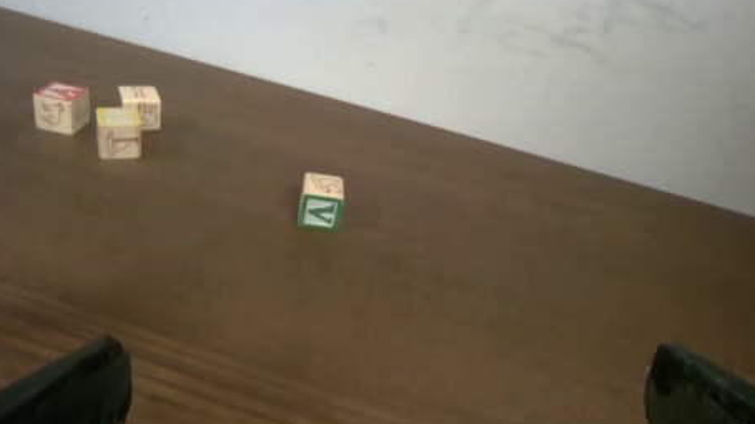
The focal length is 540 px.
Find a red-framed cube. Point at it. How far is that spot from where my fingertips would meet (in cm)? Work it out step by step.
Where the fingertips would meet: pixel (384, 369), depth ≈ 9.5 cm
Red-framed cube: pixel (60, 107), depth ≈ 42.7 cm
Forward = object depth − fingertip depth = 42.7 − 9.5 = 33.2 cm
Right of the fingertips ≈ -25.9 cm
Down from the fingertips ≈ -8.6 cm
Straight-line distance = √(forward² + right² + down²) = √(33.2² + (-25.9)² + (-8.6)²) = 43.0 cm
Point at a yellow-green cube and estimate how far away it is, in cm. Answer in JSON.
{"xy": [120, 133], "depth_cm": 41.8}
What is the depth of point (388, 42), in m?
0.59
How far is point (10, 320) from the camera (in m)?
0.28
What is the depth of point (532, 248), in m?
0.46
